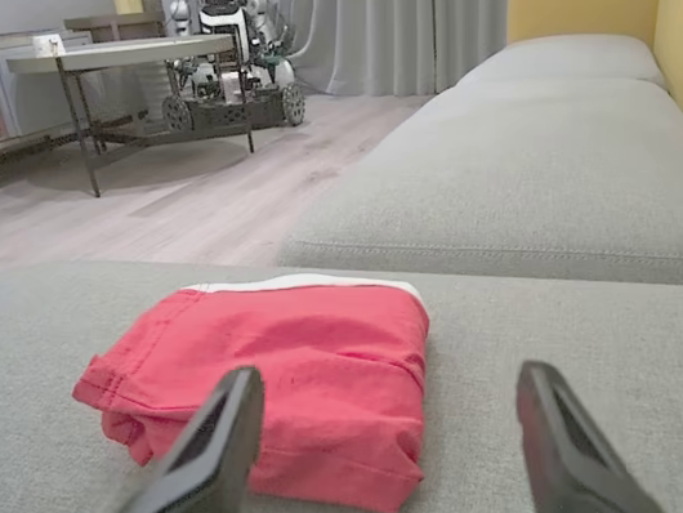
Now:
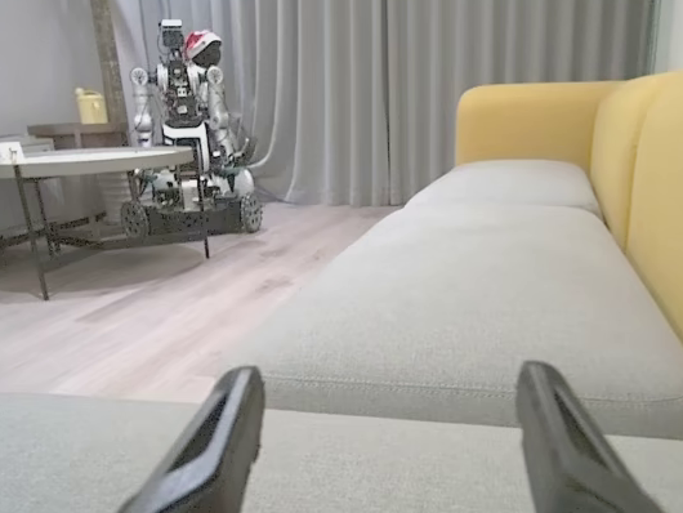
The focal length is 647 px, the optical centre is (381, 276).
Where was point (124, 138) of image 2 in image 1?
[161, 28]
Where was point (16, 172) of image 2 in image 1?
[58, 64]
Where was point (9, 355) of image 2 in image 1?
[69, 245]
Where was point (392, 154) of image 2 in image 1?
[437, 39]
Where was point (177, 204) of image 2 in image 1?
[218, 97]
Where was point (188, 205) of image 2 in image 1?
[230, 98]
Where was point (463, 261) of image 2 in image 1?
[520, 130]
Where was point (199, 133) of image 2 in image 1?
[236, 19]
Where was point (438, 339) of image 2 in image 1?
[499, 203]
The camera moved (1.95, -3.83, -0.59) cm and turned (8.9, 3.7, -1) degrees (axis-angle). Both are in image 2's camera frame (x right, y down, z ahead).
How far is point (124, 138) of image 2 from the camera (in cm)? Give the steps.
In image 1: (161, 28)
Lens distortion: small
Without the rotation = (161, 28) rotated by (-8.9, -3.7, 1) degrees = (128, 129)
Disparity in y = 129 − 138 = -9 px, too small to triangulate
Estimated depth ≈ 335.5 cm
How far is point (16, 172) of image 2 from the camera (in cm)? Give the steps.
In image 1: (58, 64)
Lens distortion: small
Without the rotation = (58, 64) rotated by (-8.9, -3.7, 1) degrees = (21, 160)
Disparity in y = 160 − 172 = -12 px
Pixels from centre = 160 − 276 = -116 px
Depth = (focal length × move down − pixels from centre × move ahead) ÷ disparity = (647 × (-3.83) − (-116) × (-0.59)) ÷ (-12) = (-2478.01 − 68.44) ÷ (-12) = -2546.45 ÷ (-12) = 212.2 cm
